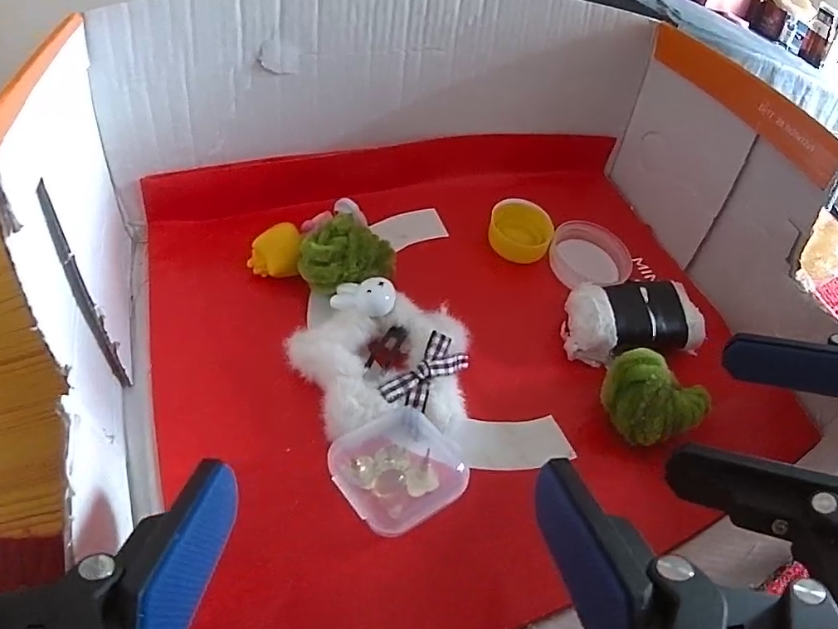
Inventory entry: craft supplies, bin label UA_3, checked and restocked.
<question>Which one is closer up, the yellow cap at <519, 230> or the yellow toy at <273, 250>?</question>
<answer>yellow toy</answer>
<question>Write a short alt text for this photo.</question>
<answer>Robot grippers reach into a cardboard box with a red floor scattered with small toys and containers.</answer>
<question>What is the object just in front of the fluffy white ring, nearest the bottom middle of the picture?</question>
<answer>A small clear plastic container</answer>
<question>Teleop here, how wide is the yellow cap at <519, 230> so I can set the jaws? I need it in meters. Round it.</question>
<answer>0.03</answer>
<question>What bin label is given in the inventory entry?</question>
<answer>The bin label is UA_3.</answer>
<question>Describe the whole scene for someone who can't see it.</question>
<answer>A cardboard box with white walls and a red floor holds a mix of small items, including a fluffy white ring with a checked bow, green fuzzy pieces, a yellow toy, a black-and-white roll and some small plastic containers. Dark gripper fingers, some with blue pads, reach in from the bottom and right edges.</answer>
